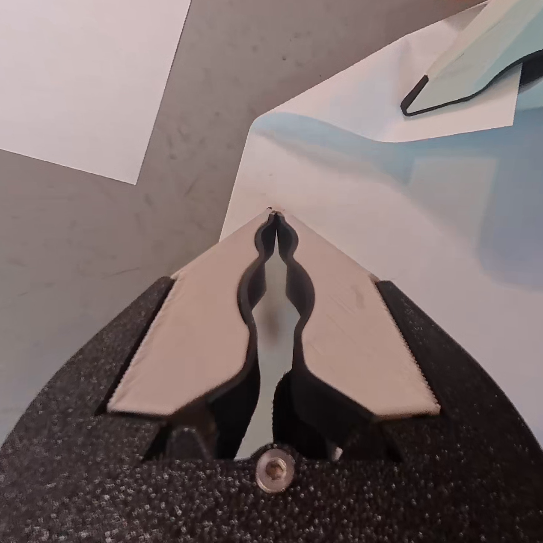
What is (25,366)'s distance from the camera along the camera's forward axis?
0.456 ft

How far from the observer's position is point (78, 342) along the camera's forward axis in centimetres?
14.2

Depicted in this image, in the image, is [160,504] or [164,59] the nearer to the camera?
[160,504]

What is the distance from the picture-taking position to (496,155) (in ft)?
0.553

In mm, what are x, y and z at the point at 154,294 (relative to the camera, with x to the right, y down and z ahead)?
(-31, 6, 93)

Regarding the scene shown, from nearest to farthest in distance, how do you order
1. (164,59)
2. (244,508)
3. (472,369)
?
(244,508) → (472,369) → (164,59)

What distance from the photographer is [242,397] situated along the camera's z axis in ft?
0.238

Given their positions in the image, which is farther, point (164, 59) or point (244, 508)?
point (164, 59)

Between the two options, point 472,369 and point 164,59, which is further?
point 164,59

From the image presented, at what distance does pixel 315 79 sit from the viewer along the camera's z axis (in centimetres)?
15.8

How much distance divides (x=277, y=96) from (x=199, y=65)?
0.123 feet

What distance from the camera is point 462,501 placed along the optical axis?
0.050m

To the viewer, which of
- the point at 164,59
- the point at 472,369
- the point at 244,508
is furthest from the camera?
the point at 164,59

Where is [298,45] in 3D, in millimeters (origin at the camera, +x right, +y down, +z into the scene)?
(13, -108, 158)

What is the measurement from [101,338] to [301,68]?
145mm

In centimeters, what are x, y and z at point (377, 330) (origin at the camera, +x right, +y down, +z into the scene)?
(2.5, 1.4, 8.2)

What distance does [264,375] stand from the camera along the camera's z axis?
0.150m

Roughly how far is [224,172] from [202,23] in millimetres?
70

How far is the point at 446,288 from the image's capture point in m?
0.163

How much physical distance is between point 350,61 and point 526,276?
13.7 centimetres

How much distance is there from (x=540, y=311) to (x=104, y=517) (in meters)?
0.196

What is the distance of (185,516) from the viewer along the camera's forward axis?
1.95 inches

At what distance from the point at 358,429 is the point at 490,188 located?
15.5 centimetres
